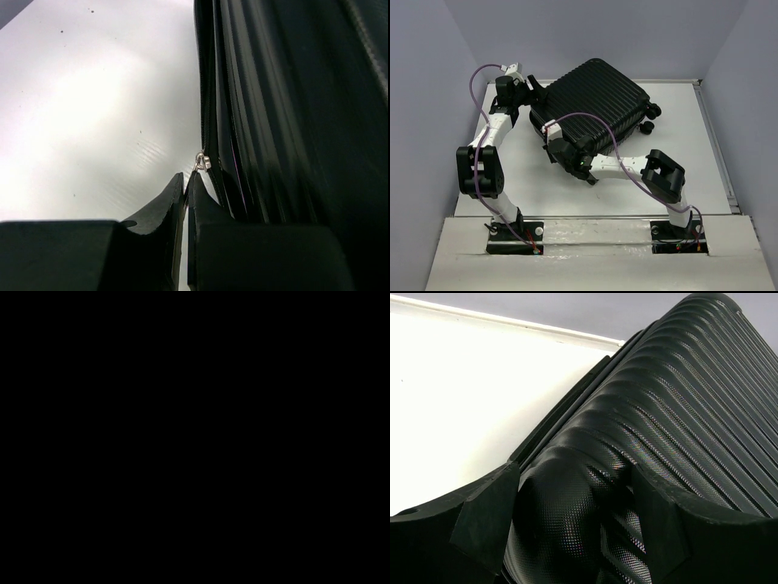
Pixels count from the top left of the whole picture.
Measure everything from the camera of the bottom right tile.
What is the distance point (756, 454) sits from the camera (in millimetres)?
224

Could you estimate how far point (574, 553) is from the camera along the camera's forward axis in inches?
4.71

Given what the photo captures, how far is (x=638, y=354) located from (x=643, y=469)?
114 millimetres

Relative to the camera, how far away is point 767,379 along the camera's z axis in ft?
0.928

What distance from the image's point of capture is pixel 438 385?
0.308m

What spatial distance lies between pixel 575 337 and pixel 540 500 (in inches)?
15.70

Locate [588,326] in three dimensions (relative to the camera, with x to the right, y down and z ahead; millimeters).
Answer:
(6, -215, 437)

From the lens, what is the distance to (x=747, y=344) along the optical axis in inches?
11.11

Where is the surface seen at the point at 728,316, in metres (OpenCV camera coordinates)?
(0.164, -0.144, 0.269)

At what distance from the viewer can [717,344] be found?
240 mm

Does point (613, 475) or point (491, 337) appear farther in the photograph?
point (491, 337)

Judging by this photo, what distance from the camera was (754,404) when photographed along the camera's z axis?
0.823 feet

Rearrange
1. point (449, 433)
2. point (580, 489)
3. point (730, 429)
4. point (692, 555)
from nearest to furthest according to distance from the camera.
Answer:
point (692, 555), point (580, 489), point (730, 429), point (449, 433)

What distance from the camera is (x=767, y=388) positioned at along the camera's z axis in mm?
276

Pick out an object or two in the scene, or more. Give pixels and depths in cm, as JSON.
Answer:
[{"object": "shell", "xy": [681, 414], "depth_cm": 17.8}]

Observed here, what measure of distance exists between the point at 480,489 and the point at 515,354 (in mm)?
324

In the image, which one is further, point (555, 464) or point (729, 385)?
point (729, 385)

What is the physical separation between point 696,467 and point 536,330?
0.363 m
